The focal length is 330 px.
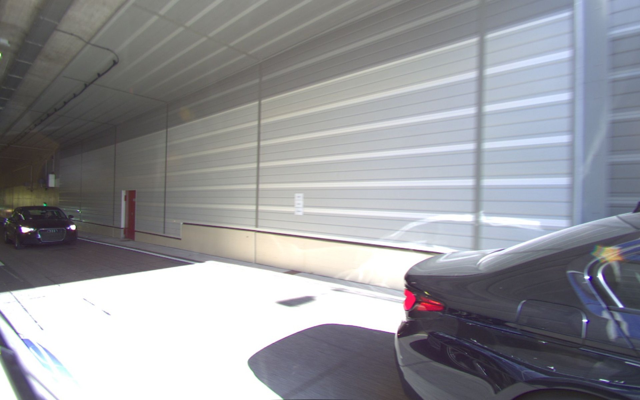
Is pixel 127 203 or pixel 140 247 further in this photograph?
pixel 127 203

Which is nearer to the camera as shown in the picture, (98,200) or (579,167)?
(579,167)

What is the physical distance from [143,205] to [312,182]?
8.52 m

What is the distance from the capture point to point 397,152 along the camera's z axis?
18.1ft

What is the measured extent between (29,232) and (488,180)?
14246mm

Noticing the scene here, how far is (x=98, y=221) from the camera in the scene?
52.1 feet

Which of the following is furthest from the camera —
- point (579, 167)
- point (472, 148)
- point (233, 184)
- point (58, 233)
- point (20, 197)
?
point (20, 197)

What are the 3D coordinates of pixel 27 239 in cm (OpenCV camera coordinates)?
(-992, 137, 1148)

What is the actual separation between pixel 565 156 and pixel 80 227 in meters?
20.6

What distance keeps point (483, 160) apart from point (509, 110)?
70 centimetres

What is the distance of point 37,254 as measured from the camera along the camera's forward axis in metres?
10.3

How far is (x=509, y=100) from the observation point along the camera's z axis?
4420mm

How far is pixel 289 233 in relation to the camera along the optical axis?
721 centimetres

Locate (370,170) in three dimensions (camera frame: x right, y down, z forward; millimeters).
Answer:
(974, -490, 5871)

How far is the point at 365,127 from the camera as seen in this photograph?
6.01 meters

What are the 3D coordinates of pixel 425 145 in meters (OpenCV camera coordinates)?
(1.73, -0.81, 5.21)

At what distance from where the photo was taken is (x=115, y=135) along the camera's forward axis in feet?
48.3

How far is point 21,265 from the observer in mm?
8242

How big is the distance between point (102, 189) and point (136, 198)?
13.3 feet

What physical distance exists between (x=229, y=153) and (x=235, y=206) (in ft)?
4.67

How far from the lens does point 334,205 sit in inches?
252

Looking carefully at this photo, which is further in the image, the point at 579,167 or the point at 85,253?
the point at 85,253

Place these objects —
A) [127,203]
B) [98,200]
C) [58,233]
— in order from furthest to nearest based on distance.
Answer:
[98,200], [127,203], [58,233]
